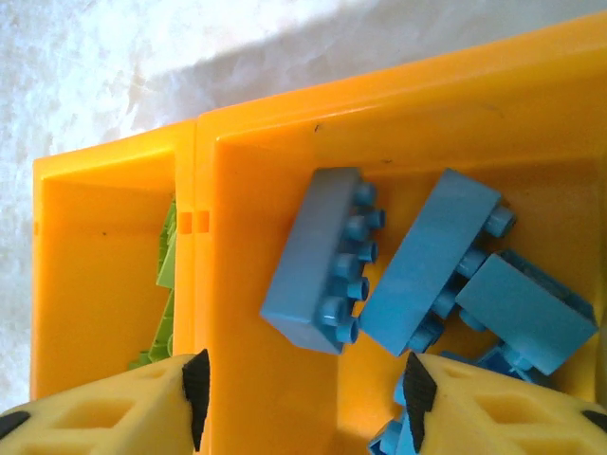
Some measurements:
**Question:** Determine whether the orange container @ (x=508, y=113) must be displaced right or left in the image frame to align with the gripper.
**Answer:** Left.

**Question:** Looking from the gripper camera, is the light-blue lego @ (x=542, y=321) or the blue lego @ (x=319, y=282) the one closer to the fingertips?
**Answer:** The blue lego.

**Question:** To decrease the distance from the orange container @ (x=508, y=113), which vertical direction in the image should the gripper take?
**Answer:** Up.

**Question:** Does a forward move of 0.01 metres leave the gripper's fingertips short of the orange container @ (x=508, y=113)?
**Answer:** Yes.

